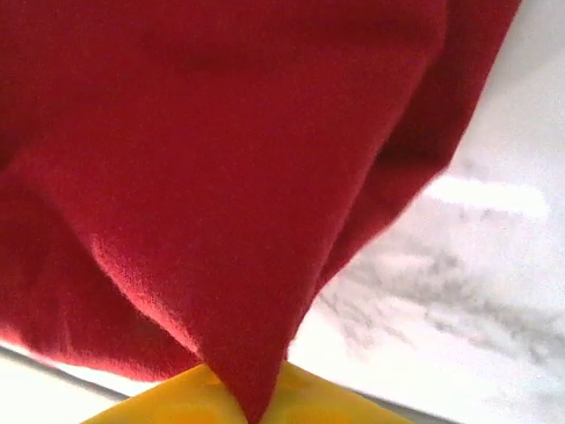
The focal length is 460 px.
What depth would a depth sensor at the camera report for the spot at pixel x=332, y=90?
Approximately 13.1 cm.
Range to the spot at pixel x=201, y=34?
Approximately 14.3 cm.
In this picture, how far from the camera is the spot at pixel x=45, y=36?
Approximately 15.9 cm.
How much farther away does the spot at pixel x=88, y=40 sit than the spot at pixel x=529, y=156?
Approximately 2.3 cm.
How far from the camera would you say the spot at pixel x=498, y=383 is?
Approximately 17.2 cm.
Is the gap between the camera and the spot at pixel x=207, y=90 smaller than 10 cm? Reply YES or NO.
NO.
How far is the spot at pixel x=201, y=34 from the spot at pixel x=45, y=36?
Approximately 6.3 cm.
